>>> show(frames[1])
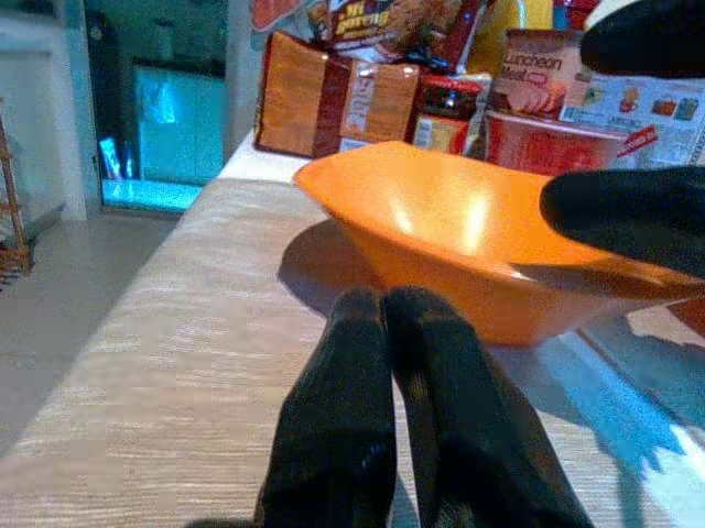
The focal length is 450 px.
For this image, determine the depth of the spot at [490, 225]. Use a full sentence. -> The z-distance from the camera to the spot at [490, 225] is 0.286 meters.
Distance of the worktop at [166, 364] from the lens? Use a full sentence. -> Along the camera's viewing axis, the worktop at [166, 364] is 0.160 meters out.
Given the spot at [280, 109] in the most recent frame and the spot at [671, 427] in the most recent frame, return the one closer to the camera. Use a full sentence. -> Of the two, the spot at [280, 109] in the most recent frame and the spot at [671, 427] in the most recent frame, the one nearest the camera is the spot at [671, 427] in the most recent frame.
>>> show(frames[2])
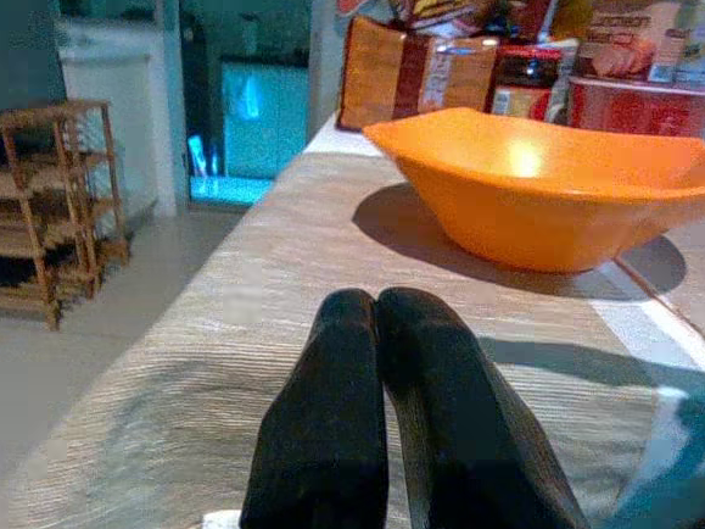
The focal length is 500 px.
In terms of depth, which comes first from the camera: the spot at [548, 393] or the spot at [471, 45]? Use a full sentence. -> For the spot at [548, 393] versus the spot at [471, 45], closer to the camera is the spot at [548, 393].
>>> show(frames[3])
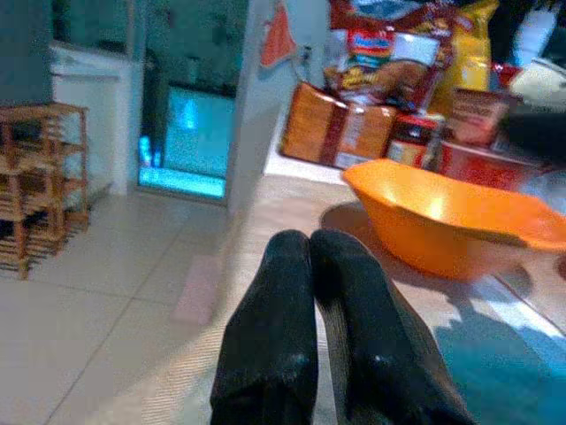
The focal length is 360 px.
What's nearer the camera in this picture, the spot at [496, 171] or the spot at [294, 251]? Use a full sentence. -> Looking at the spot at [496, 171] and the spot at [294, 251], the camera sits closer to the spot at [294, 251].
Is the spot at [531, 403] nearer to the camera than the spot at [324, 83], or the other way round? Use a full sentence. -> Of the spot at [531, 403] and the spot at [324, 83], the one nearer the lens is the spot at [531, 403].
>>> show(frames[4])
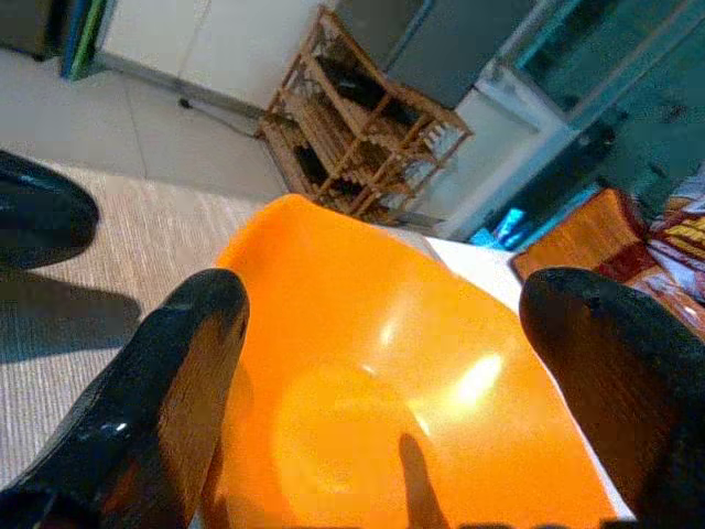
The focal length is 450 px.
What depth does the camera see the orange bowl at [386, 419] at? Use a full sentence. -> The camera is separated from the orange bowl at [386, 419] by 0.212 meters.
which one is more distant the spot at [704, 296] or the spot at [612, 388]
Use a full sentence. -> From the camera's viewpoint, the farther of the spot at [704, 296] and the spot at [612, 388] is the spot at [704, 296].
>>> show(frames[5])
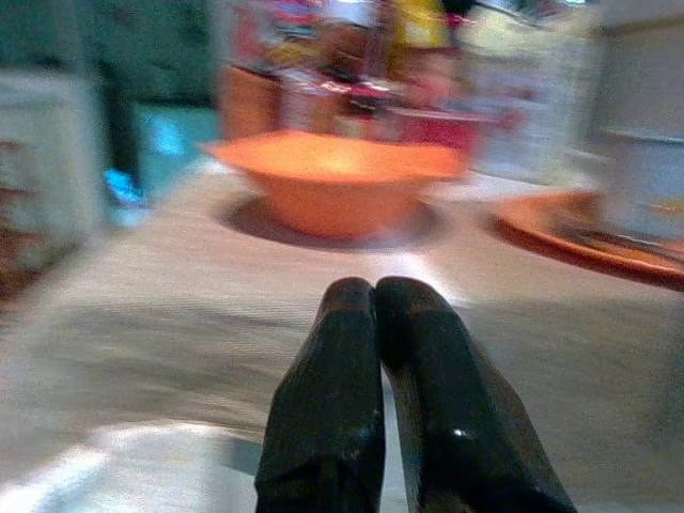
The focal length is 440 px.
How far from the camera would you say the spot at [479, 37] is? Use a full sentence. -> From the viewpoint of this photo, the spot at [479, 37] is 0.575 meters away.
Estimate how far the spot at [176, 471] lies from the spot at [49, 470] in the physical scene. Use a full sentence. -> The segment joining the spot at [49, 470] and the spot at [176, 471] has a length of 0.065 meters.
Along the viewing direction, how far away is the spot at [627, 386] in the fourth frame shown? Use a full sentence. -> The spot at [627, 386] in the fourth frame shown has a depth from the camera of 0.072 meters.
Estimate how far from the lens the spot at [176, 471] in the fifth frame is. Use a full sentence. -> In camera coordinates, the spot at [176, 471] in the fifth frame has a depth of 0.259 meters.
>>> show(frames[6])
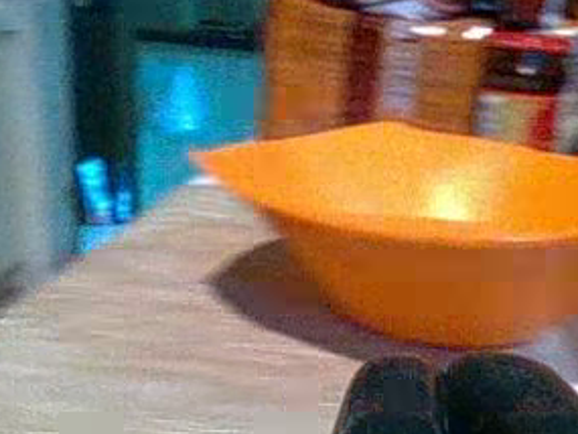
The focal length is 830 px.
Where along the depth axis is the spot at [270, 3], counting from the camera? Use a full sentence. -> The estimated depth of the spot at [270, 3] from the camera is 0.636 meters.
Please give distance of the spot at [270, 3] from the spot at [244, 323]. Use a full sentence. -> The spot at [270, 3] and the spot at [244, 323] sit about 0.366 meters from each other.
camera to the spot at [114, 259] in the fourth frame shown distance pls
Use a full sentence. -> The spot at [114, 259] in the fourth frame shown sits 0.193 meters from the camera.
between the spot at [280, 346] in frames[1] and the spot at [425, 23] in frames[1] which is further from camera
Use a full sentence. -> Of the spot at [280, 346] in frames[1] and the spot at [425, 23] in frames[1], the one sitting further away is the spot at [425, 23] in frames[1].
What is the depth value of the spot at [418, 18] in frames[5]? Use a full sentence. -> The spot at [418, 18] in frames[5] appears at a camera distance of 0.600 meters.
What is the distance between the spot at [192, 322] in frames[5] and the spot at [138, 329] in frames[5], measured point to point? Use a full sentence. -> The segment joining the spot at [192, 322] in frames[5] and the spot at [138, 329] in frames[5] has a length of 0.029 meters.
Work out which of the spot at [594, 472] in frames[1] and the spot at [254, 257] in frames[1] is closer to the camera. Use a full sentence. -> Looking at the spot at [594, 472] in frames[1] and the spot at [254, 257] in frames[1], the camera sits closer to the spot at [594, 472] in frames[1].
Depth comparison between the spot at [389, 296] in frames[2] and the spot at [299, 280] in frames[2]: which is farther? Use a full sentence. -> Of the two, the spot at [389, 296] in frames[2] and the spot at [299, 280] in frames[2], the farther is the spot at [299, 280] in frames[2].
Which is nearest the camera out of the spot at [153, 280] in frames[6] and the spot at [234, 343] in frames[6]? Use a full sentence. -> Comparing the spot at [153, 280] in frames[6] with the spot at [234, 343] in frames[6], the nearer to the camera is the spot at [234, 343] in frames[6].
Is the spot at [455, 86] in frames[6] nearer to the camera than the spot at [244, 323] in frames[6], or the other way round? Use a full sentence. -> Between the spot at [244, 323] in frames[6] and the spot at [455, 86] in frames[6], the lens is nearest to the spot at [244, 323] in frames[6].
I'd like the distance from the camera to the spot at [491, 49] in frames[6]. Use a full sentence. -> The depth of the spot at [491, 49] in frames[6] is 0.562 meters.
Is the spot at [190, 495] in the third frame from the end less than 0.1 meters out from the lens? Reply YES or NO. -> YES
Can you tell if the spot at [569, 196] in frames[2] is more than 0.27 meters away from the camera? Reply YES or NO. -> NO
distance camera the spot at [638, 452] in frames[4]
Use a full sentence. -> The camera sees the spot at [638, 452] in frames[4] at a depth of 0.070 meters.
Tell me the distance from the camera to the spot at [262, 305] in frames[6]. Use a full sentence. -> The photo places the spot at [262, 305] in frames[6] at a depth of 0.347 meters.
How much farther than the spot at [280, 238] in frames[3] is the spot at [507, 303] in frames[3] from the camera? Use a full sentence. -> From the viewpoint, the spot at [507, 303] in frames[3] is farther than the spot at [280, 238] in frames[3] by approximately 0.175 meters.
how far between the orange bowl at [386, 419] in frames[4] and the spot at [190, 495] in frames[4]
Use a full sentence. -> The real-world distance between the orange bowl at [386, 419] in frames[4] and the spot at [190, 495] in frames[4] is approximately 0.153 meters.
